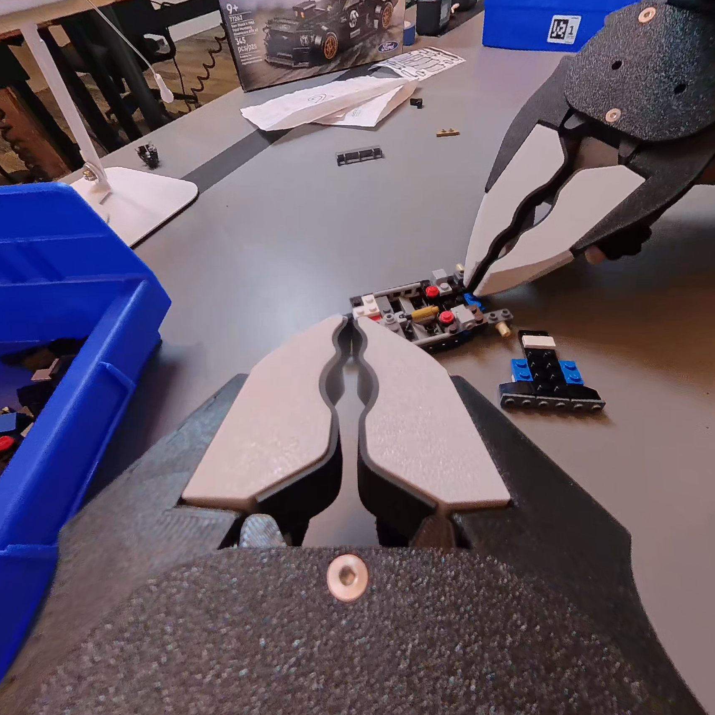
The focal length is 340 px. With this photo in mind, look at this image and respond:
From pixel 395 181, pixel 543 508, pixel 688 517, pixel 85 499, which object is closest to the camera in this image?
pixel 543 508

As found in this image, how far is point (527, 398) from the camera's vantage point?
0.570 ft

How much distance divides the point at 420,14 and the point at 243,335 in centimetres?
76.8

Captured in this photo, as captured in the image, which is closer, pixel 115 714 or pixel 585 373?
pixel 115 714

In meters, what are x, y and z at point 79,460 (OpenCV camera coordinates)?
(-0.122, 0.044, 0.148)

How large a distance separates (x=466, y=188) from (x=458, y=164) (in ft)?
0.14

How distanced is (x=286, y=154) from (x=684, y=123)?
0.35m

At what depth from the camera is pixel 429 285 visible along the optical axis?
0.22 m

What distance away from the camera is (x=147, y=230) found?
11.94 inches

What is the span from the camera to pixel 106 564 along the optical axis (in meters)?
0.05

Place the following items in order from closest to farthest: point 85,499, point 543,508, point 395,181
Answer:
point 543,508
point 85,499
point 395,181

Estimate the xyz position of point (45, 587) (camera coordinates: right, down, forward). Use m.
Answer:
(-0.124, 0.090, 0.136)

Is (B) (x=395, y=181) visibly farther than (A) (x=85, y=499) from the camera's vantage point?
Yes

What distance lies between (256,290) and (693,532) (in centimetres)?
27.0

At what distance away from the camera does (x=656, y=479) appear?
157 mm

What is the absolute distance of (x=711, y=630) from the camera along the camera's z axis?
0.13 m

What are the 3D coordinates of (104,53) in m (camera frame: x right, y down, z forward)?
(-1.170, -1.410, 1.484)

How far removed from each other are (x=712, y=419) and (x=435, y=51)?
2.031ft

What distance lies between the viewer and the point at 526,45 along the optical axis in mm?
519

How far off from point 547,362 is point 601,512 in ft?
0.45

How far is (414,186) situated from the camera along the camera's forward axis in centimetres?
31.2

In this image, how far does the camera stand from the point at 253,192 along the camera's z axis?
1.091ft

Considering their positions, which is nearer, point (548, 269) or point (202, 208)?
point (548, 269)
